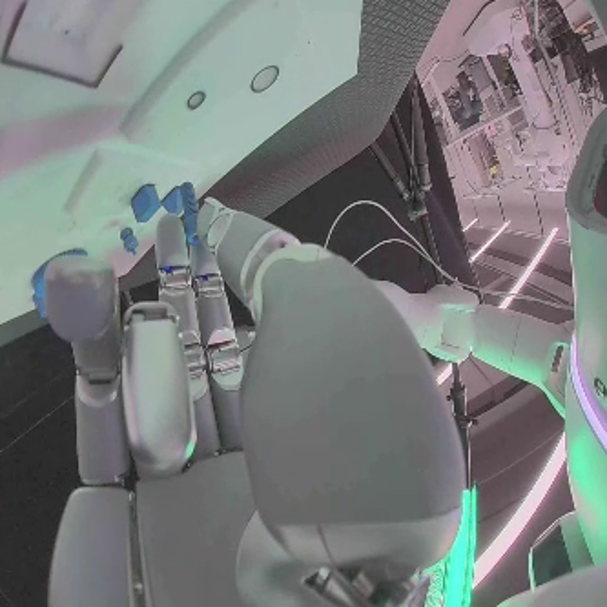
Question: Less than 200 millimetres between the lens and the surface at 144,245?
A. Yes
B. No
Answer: B

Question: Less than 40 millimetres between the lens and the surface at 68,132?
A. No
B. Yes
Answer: A

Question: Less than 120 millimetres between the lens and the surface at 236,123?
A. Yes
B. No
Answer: B

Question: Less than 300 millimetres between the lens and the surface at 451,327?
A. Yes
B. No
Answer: B

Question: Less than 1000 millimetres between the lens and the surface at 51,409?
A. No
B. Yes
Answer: B

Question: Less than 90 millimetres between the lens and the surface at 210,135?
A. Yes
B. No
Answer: B

